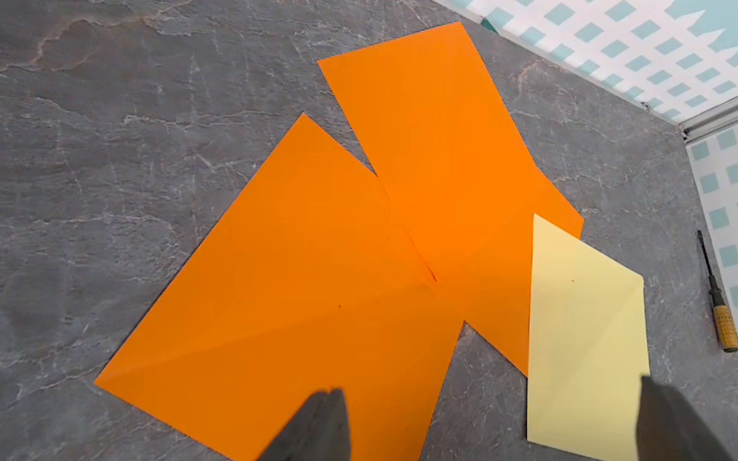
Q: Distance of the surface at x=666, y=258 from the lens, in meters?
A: Estimated at 0.623 meters.
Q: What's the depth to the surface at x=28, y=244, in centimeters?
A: That's 30.1 centimeters.
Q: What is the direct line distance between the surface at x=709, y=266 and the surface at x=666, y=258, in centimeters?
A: Straight line: 10.4 centimeters.
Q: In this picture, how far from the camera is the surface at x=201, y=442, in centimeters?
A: Around 31.7 centimeters.
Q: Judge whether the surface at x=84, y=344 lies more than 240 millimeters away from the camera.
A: Yes
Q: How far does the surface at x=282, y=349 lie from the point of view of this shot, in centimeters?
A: Its depth is about 34.9 centimeters.
